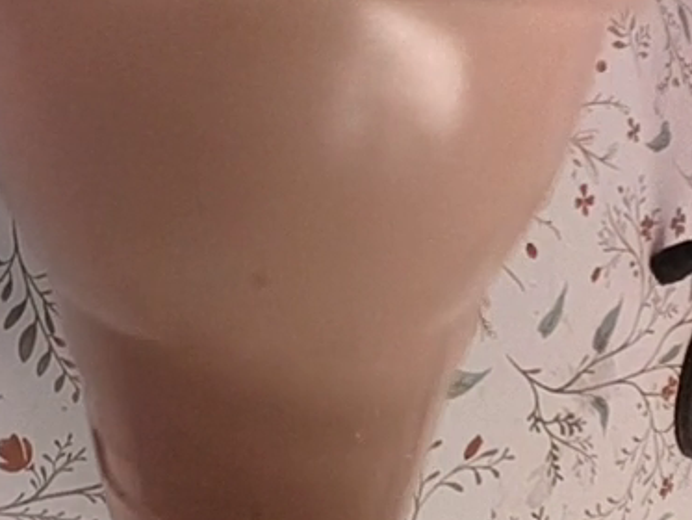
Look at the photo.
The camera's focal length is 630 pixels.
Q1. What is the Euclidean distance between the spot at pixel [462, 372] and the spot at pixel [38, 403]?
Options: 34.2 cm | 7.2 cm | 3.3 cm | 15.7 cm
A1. 15.7 cm

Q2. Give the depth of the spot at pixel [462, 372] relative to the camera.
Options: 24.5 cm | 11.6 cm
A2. 24.5 cm

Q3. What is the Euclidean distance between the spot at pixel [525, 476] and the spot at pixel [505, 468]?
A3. 1.7 cm

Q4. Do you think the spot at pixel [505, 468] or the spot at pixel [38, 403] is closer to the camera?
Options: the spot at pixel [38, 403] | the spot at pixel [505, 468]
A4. the spot at pixel [38, 403]

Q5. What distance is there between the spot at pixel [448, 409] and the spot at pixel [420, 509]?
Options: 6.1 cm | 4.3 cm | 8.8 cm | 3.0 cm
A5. 4.3 cm

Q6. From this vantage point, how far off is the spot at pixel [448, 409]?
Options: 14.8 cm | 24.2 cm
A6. 24.2 cm

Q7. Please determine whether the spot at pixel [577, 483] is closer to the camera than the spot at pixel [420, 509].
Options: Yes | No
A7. No

